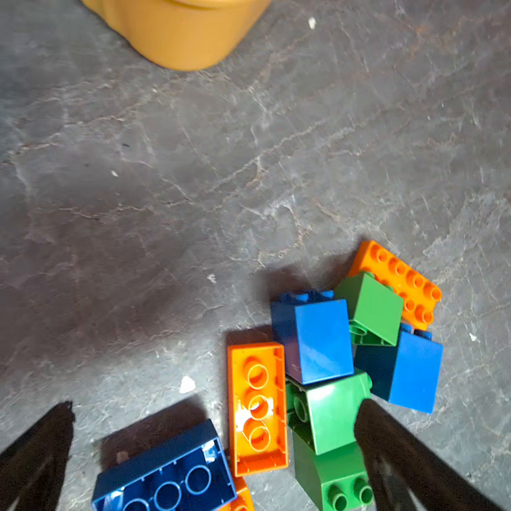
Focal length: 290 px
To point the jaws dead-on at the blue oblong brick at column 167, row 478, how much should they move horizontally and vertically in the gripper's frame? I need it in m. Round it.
0.02 metres left / 0.07 metres down
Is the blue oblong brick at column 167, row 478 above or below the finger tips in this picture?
Below
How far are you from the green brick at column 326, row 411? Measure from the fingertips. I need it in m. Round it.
Around 0.09 metres
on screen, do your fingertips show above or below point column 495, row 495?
Above
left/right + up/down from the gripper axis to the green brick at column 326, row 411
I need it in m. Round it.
0.06 metres right / 0.05 metres down
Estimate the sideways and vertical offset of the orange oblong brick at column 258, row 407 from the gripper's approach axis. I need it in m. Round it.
0.03 metres right / 0.06 metres down
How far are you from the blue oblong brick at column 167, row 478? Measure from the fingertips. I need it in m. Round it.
Around 0.08 metres
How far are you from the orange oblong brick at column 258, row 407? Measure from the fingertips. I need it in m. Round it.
Around 0.09 metres
